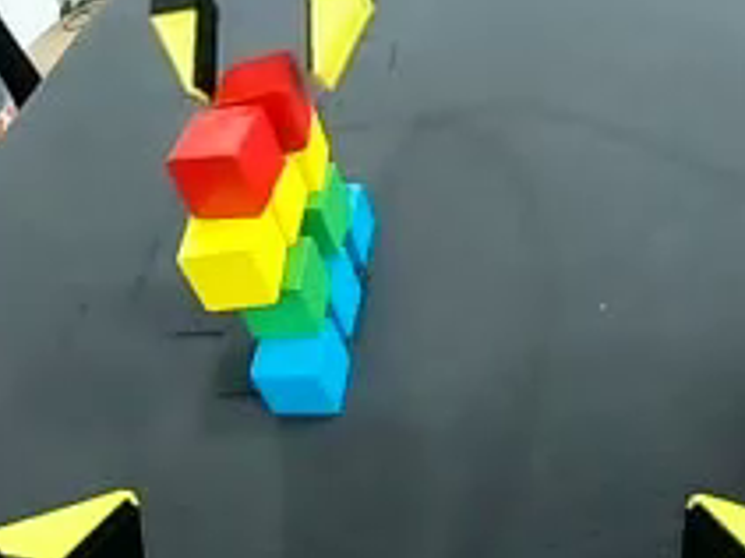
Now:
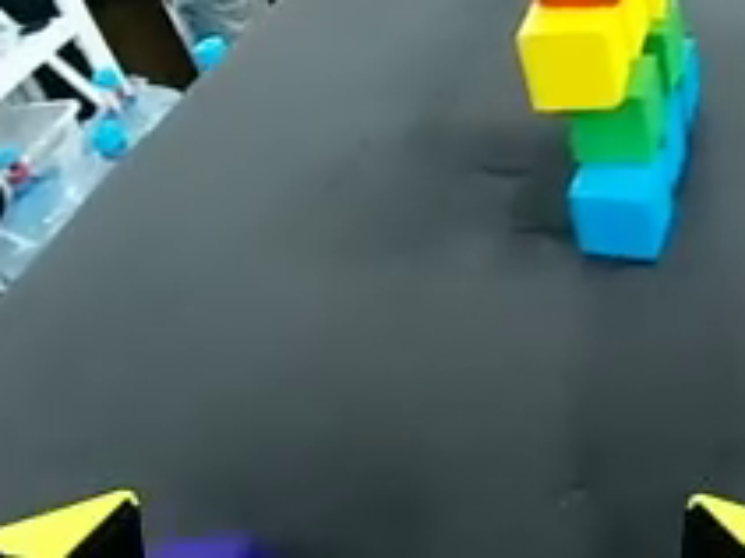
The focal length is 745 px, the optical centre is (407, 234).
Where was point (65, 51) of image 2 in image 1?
out of view
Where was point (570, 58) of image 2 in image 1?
[226, 271]
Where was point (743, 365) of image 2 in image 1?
[421, 504]
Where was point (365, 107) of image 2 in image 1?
[79, 269]
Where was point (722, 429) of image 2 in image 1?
out of view
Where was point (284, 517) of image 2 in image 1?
out of view
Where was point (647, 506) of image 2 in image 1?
out of view
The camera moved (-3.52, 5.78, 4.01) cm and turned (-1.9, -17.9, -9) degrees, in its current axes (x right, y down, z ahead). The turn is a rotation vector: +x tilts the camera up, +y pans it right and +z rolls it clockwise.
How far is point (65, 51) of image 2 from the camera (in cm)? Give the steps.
In image 1: out of view, so can't triangulate
Estimated depth ≈ 174.5 cm
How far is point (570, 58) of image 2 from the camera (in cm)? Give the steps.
In image 1: (226, 271)
Lens distortion: small
Without the rotation = (226, 271) rotated by (1.9, 17.9, 9) degrees = (460, 236)
Disparity in y = 236 - 58 = 178 px
Pixels from centre = 236 - 234 = 2 px
Depth = (focal length * move down - pixels from centre * move ahead) / disparity = (745 * 5.78 - 2 * 4.01) / 178 = (4306.1 - 8.02) / 178 = 4298.08 / 178 = 24.1 cm
